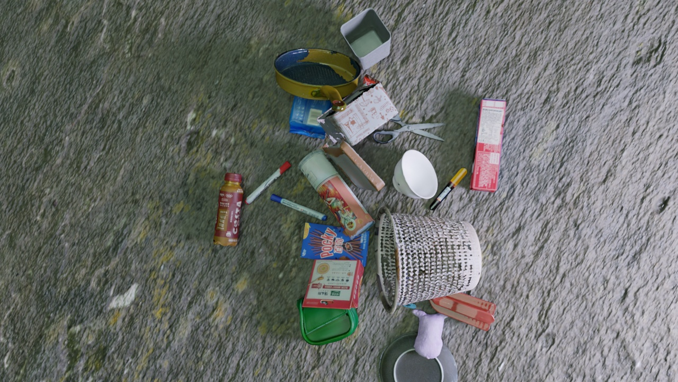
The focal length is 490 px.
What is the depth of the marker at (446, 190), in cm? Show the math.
Edge pixels: (465, 168), (430, 210)
Physical span across the line of sight: about 12.9 cm
Apparent span = sqrt((465 - 430)^2 + (210 - 168)^2) = 55 px
Distance = focal length * physical span / apparent span = 490 * 12.9 / 55 = 114.9 cm
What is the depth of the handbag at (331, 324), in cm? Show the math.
Edge pixels: (299, 322), (358, 322)
Physical span across the line of sight: about 13.6 cm
Apparent span = 358 - 299 = 59 px
Distance = focal length * physical span / apparent span = 490 * 13.6 / 59 = 112.9 cm
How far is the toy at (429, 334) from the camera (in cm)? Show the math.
Edge pixels: (429, 314), (429, 359)
Physical span across the line of sight: about 10.2 cm
Apparent span = 359 - 314 = 45 px
Distance = focal length * physical span / apparent span = 490 * 10.2 / 45 = 111.1 cm
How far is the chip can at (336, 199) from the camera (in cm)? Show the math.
Edge pixels: (307, 154), (363, 231)
Physical span across the line of sight: about 22.1 cm
Apparent span = sqrt((363 - 307)^2 + (231 - 154)^2) = 95 px
Distance = focal length * physical span / apparent span = 490 * 22.1 / 95 = 114.0 cm
